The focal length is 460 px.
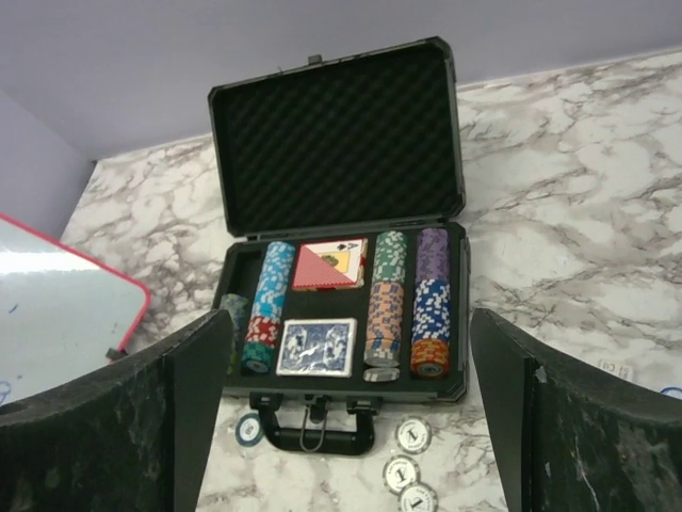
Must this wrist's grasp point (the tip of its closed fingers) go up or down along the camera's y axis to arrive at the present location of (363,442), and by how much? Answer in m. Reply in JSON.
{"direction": "down", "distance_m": 0.180}

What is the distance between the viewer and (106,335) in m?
0.668

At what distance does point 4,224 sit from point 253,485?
18.50 inches

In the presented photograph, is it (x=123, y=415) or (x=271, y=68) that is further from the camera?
(x=271, y=68)

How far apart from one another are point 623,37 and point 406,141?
0.366m

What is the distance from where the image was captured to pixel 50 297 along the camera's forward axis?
2.125 feet

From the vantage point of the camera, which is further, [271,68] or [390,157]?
[271,68]

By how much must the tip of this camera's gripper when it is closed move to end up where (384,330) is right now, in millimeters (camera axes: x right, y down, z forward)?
(43, 60, 348)

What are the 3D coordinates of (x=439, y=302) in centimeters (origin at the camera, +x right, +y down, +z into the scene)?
(10.7, 5.0, 49.3)

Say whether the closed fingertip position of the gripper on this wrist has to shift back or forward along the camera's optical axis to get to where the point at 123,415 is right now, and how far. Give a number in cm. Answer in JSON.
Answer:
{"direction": "back", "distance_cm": 6.4}

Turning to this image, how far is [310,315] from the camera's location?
0.561m

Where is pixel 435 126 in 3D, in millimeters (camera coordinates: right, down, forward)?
(115, -157, 557)

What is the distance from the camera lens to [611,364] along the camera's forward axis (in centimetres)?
45.8

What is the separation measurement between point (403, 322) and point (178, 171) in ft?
1.922

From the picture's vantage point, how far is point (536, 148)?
0.623m

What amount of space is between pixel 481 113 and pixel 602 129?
6.80 inches

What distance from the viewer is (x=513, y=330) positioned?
11.6cm

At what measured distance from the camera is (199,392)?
0.122 meters

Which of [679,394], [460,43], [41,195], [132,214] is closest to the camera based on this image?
[679,394]

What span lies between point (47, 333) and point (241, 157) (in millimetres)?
353

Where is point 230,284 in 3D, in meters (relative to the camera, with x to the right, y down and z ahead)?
(-0.148, 0.038, 0.636)

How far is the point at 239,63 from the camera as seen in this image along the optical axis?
30.44 inches

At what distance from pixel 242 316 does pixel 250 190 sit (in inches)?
7.32

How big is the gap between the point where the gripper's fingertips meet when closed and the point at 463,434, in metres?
0.393

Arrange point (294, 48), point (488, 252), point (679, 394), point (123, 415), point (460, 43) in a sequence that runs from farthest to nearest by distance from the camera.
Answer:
1. point (294, 48)
2. point (460, 43)
3. point (488, 252)
4. point (679, 394)
5. point (123, 415)

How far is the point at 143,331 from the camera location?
2.375ft

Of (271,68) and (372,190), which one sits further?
(271,68)
